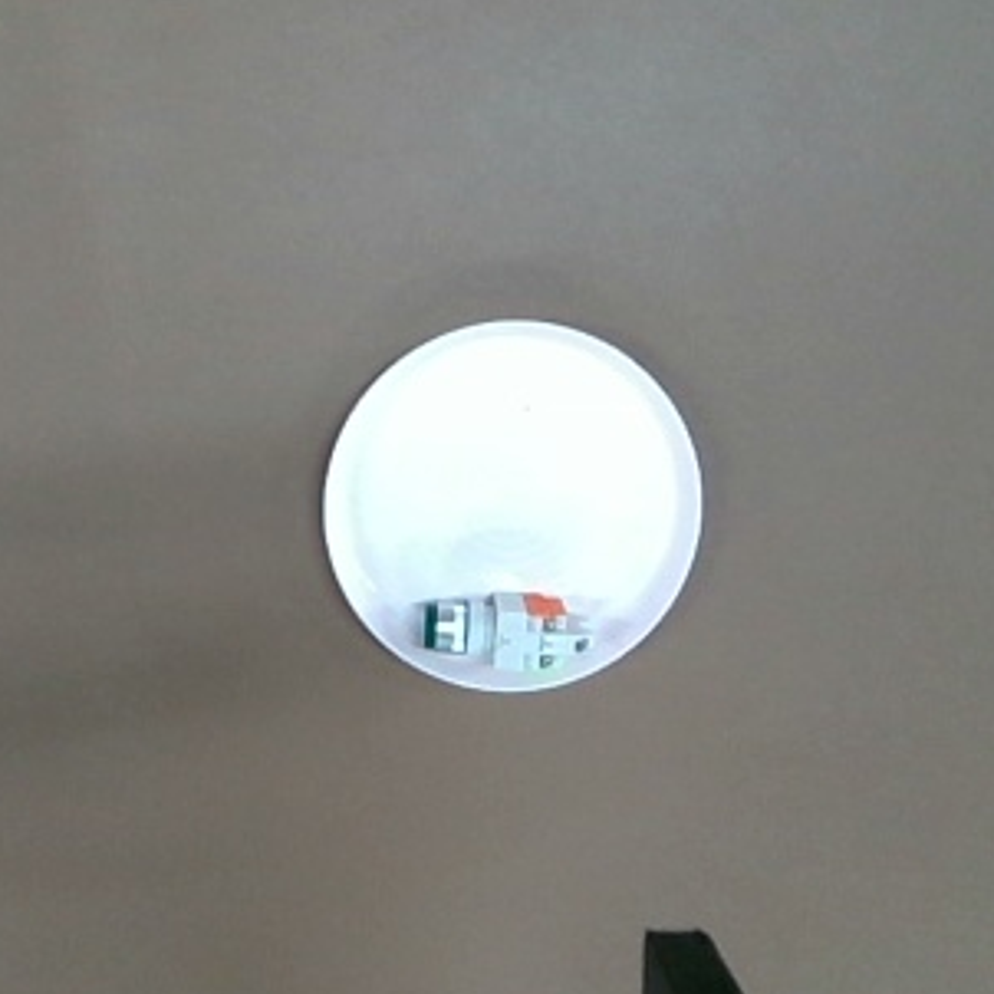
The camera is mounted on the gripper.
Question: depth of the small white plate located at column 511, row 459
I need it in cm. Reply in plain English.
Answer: The small white plate located at column 511, row 459 sits 63.4 centimetres from the camera.

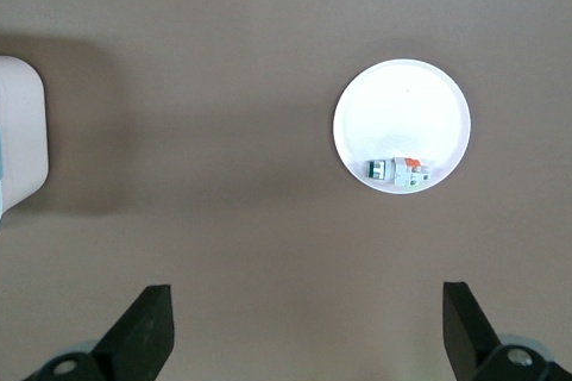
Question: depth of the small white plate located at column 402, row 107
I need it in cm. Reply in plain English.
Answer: The small white plate located at column 402, row 107 sits 63.1 centimetres from the camera.

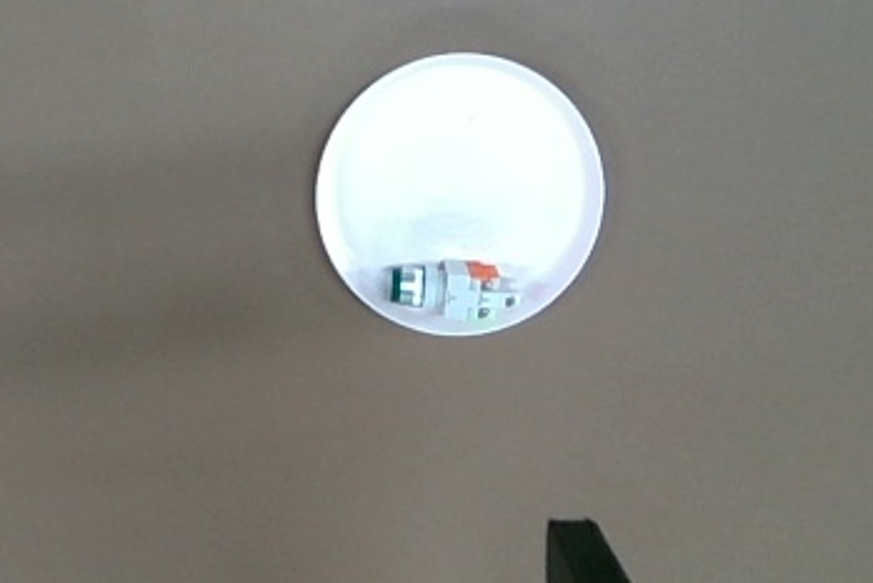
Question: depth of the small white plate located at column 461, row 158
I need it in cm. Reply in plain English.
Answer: The small white plate located at column 461, row 158 sits 63.3 centimetres from the camera.

